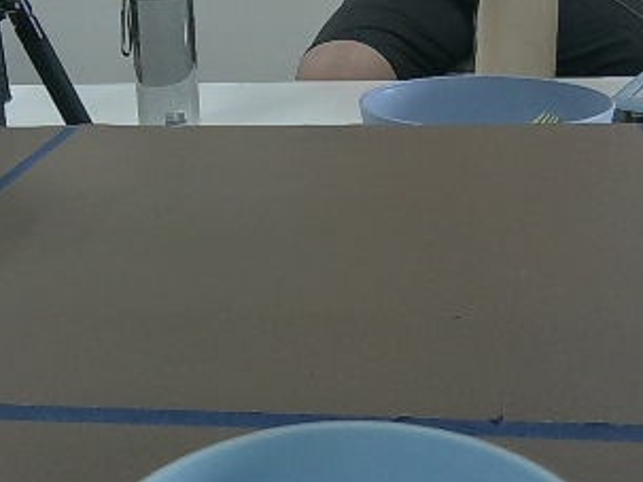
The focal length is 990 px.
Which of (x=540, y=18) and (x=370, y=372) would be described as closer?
(x=370, y=372)

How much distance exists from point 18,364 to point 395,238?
196mm

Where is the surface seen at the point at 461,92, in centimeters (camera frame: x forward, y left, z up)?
(87.1, -12.3, 13.1)

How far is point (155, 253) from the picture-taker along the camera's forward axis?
467mm

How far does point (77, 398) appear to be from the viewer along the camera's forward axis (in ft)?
1.113

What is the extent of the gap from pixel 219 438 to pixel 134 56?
31.27 inches

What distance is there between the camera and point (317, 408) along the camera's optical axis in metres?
0.332

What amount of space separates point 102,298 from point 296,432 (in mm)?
240

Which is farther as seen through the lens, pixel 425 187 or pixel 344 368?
pixel 425 187

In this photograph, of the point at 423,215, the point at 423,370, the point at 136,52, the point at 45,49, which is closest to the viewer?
the point at 423,370

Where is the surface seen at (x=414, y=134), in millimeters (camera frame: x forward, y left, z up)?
(666, -63, 71)

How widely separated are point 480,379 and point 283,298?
101mm

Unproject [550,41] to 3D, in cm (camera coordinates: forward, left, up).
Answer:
(124.3, -28.6, 25.0)

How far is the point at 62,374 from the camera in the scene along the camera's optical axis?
1.168ft

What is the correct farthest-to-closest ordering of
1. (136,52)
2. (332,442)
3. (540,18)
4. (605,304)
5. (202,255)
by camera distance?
(540,18)
(136,52)
(202,255)
(605,304)
(332,442)

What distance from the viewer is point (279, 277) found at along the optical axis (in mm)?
439

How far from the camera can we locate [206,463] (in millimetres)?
192

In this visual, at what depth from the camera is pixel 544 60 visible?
1.251m

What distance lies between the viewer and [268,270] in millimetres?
444

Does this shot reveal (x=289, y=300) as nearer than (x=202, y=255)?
Yes

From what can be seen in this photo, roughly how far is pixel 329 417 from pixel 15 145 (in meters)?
0.416

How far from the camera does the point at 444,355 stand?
367mm

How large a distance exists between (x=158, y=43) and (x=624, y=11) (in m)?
0.805
